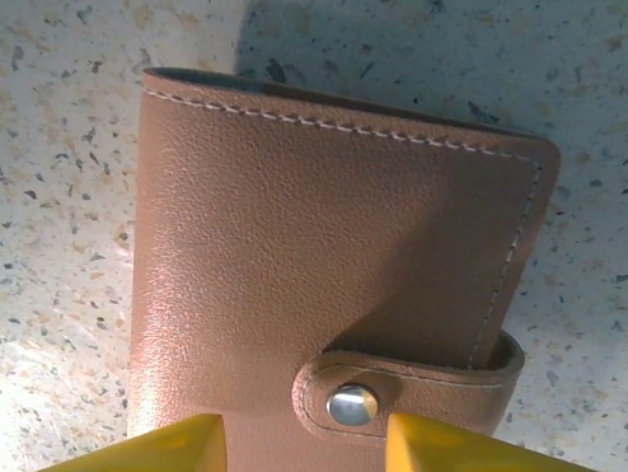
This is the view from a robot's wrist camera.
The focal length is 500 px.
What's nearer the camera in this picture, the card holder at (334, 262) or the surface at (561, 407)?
the card holder at (334, 262)

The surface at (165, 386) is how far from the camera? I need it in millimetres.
101 mm

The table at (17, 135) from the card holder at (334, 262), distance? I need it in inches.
3.0 in

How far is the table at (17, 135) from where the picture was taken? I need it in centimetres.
10.8 cm

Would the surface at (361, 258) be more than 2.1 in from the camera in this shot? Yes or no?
yes

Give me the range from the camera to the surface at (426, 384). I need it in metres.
0.093 m

